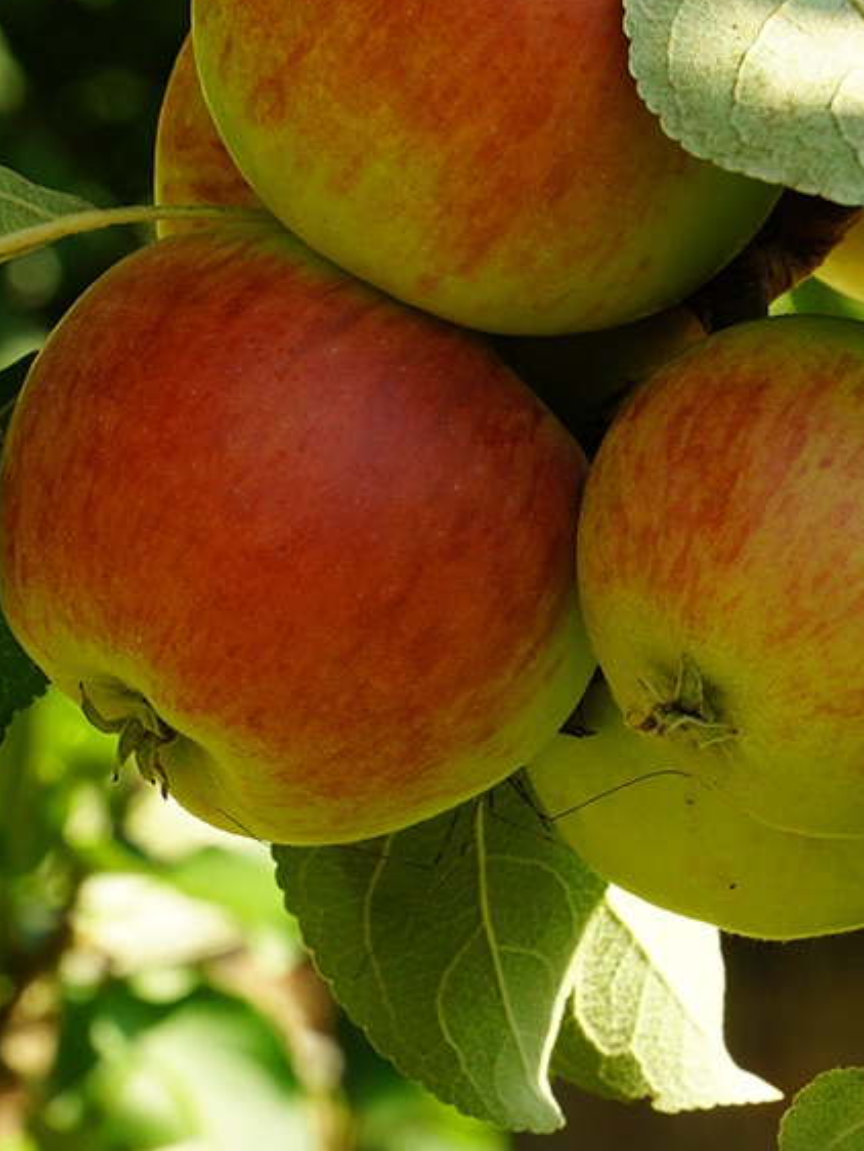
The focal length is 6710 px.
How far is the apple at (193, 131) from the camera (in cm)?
79.9
